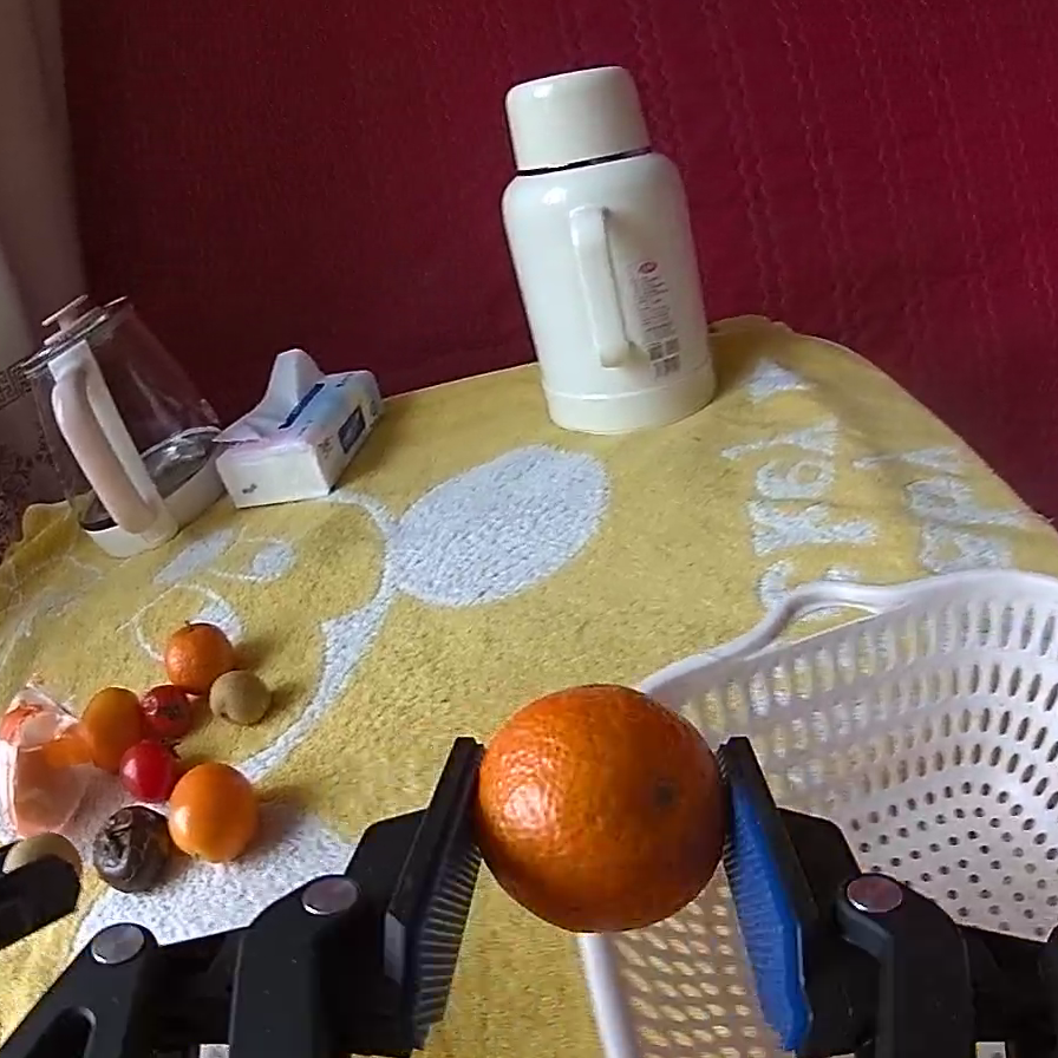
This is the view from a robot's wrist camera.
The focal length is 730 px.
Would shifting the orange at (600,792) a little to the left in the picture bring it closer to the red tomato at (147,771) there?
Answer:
yes
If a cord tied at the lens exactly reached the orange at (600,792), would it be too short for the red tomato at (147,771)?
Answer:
yes
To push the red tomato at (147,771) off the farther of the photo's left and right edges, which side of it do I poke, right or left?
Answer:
left
